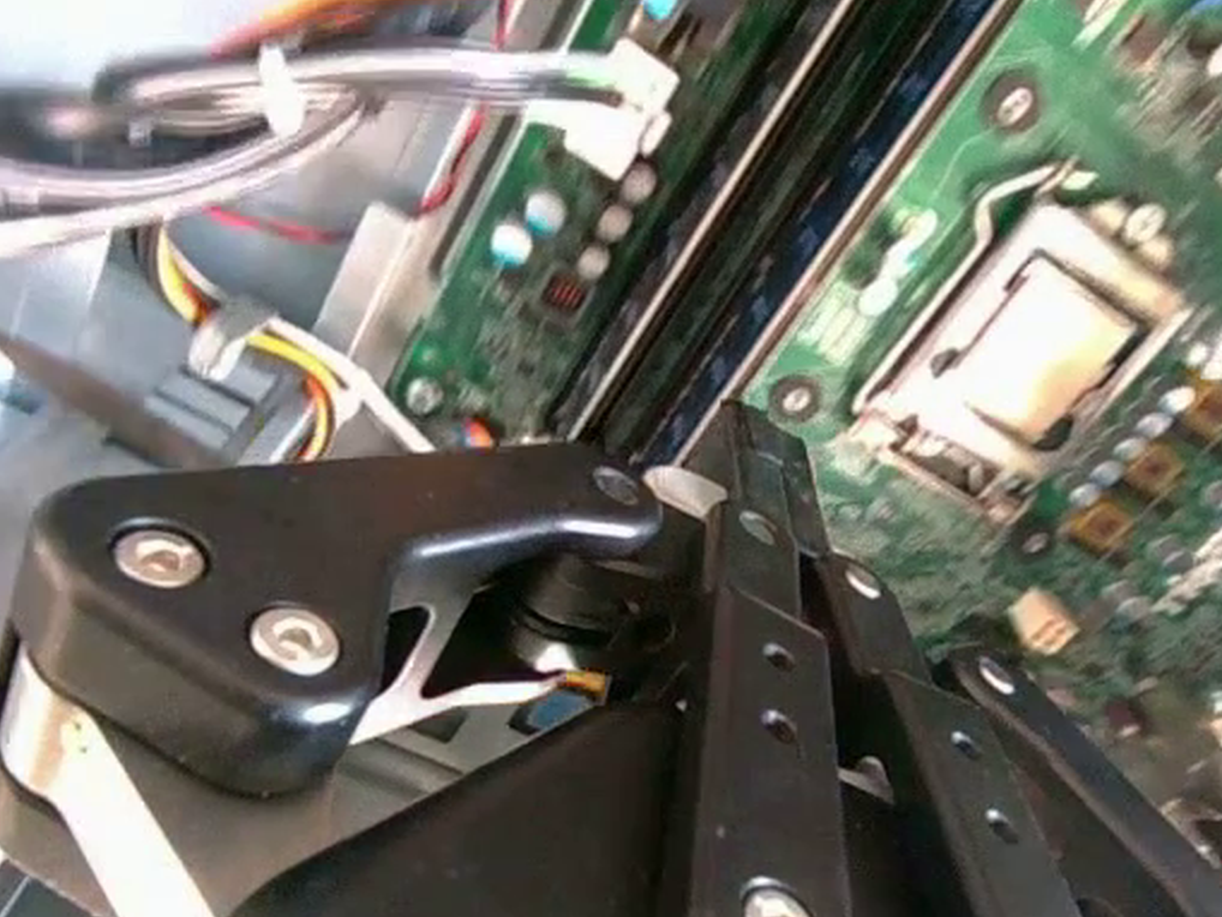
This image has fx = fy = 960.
More than 4 cm wide: is that true of the CPU socket?
Yes
